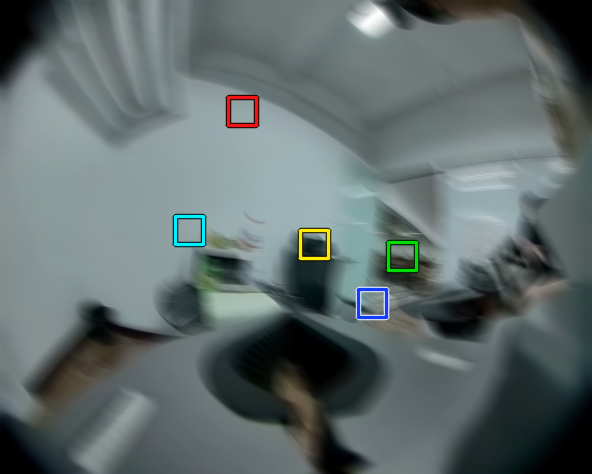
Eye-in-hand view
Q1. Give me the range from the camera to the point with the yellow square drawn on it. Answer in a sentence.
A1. The distance from the camera to the point with the yellow square drawn on it is 1.47 meters.

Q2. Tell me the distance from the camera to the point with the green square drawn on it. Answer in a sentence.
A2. Looking through the camera, the point with the green square drawn on it is about 4.52 meters away.

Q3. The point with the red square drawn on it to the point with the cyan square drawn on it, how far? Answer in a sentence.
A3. The actual distance between the point with the red square drawn on it and the point with the cyan square drawn on it is close to 1.23 meters.

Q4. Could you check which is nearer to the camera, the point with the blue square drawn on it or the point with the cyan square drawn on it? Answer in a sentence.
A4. Of the point with the blue square drawn on it and the point with the cyan square drawn on it, the shallower in depth is the point with the cyan square drawn on it.

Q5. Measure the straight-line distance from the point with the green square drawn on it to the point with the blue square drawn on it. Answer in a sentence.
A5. From the point with the green square drawn on it to the point with the blue square drawn on it it is 3.00 meters.

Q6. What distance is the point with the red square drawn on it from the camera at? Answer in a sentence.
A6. The point with the red square drawn on it sits 1.16 meters from the camera.

